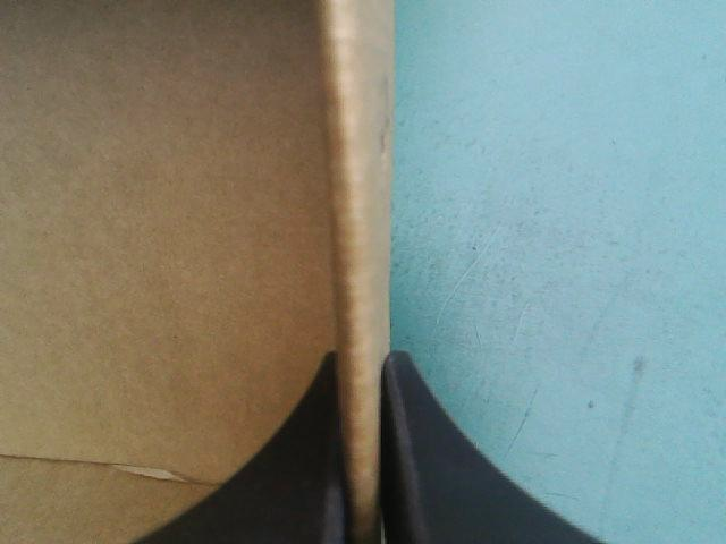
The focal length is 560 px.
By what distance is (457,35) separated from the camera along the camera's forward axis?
0.414 m

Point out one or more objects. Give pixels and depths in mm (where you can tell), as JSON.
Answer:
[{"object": "bare table", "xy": [545, 226], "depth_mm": 370}, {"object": "box", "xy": [171, 226]}]

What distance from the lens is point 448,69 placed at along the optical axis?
0.408 meters

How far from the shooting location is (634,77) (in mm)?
388

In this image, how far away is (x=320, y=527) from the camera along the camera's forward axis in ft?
0.205

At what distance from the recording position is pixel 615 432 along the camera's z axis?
0.333 m

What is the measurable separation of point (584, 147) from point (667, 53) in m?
0.090

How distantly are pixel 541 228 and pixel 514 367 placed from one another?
93 mm

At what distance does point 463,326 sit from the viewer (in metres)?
0.359

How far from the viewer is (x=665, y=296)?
13.73 inches

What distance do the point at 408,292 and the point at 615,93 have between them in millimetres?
198

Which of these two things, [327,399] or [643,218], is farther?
[643,218]

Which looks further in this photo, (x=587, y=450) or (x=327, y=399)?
(x=587, y=450)

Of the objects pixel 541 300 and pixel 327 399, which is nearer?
pixel 327 399

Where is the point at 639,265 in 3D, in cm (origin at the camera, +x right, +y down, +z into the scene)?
(17.5, 1.3, 35.5)

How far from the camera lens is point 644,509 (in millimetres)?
320

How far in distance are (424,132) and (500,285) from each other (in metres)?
0.120

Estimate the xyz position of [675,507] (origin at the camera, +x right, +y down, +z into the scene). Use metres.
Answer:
(0.177, 0.148, 0.319)
